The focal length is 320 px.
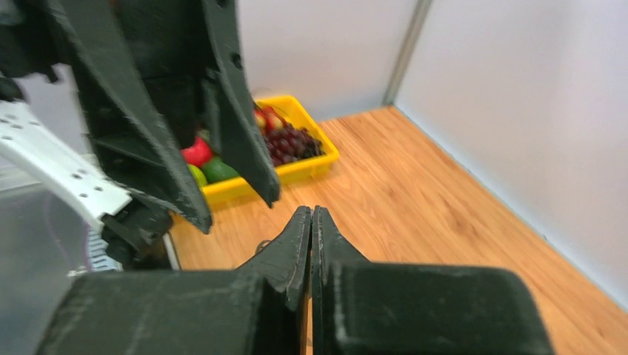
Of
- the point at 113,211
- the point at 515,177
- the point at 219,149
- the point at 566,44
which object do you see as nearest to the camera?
the point at 219,149

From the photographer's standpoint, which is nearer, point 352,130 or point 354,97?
point 352,130

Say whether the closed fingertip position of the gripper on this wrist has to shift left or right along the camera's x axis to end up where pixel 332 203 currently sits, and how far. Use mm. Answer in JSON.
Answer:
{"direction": "right", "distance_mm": 53}

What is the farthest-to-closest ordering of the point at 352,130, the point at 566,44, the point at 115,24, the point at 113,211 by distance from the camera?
the point at 352,130, the point at 566,44, the point at 113,211, the point at 115,24

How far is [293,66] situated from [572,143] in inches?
24.15

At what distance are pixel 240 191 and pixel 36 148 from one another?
0.323 metres

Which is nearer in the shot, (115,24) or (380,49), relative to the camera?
(115,24)

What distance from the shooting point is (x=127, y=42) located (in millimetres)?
158

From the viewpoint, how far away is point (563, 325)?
558mm

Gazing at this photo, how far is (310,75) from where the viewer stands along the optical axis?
2.695 ft

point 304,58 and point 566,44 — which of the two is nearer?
point 566,44

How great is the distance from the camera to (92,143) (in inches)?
6.39

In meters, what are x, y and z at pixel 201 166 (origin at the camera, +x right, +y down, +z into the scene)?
(-0.217, -0.019, 0.628)

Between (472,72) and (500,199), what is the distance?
0.314 meters

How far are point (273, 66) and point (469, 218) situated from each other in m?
0.569

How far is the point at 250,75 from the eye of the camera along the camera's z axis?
2.437 ft

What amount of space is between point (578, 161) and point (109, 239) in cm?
82.3

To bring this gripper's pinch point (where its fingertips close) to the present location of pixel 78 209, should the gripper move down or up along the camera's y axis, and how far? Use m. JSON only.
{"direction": "down", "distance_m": 0.026}

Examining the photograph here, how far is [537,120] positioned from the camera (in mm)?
659

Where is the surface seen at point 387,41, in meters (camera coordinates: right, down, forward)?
(0.210, -0.369, 0.865)

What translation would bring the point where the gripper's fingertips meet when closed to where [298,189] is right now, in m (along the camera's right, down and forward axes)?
(-0.020, 0.012, 0.541)

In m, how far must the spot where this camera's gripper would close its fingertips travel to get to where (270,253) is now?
0.061

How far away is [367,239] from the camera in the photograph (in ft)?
2.056

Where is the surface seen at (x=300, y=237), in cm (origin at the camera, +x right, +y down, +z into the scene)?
(-0.3, 2.0, 10.2)

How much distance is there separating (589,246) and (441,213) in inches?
11.37

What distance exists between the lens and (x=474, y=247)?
650mm

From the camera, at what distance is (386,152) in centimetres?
82.5
